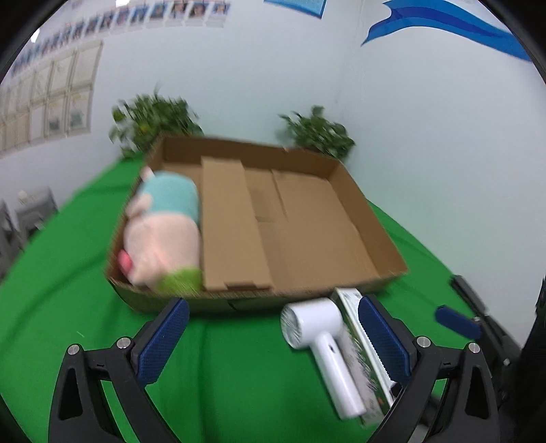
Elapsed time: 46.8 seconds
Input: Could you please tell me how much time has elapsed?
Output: The elapsed time is 46.8 seconds.
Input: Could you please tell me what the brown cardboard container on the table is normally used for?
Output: It is normally used for holding, storing or carrying items.
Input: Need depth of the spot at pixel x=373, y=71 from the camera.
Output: Looks like 82.5 cm.
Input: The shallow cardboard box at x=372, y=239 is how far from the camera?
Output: The shallow cardboard box at x=372, y=239 sits about 42.6 cm away.
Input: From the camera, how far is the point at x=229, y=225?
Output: That's 28.5 cm.
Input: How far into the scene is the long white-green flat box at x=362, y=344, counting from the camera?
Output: Roughly 20.4 cm from the viewpoint.
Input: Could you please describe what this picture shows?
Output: A green-covered table holds an open cardboard box with a pastel-coloured plush toy at its left side, with a white object and slim boxes in front of it, black gripper fingers with blue tips at the bottom edge, and plants and a pale wall behind.
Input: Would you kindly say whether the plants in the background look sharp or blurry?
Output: The plants in the background look somewhat blurry.
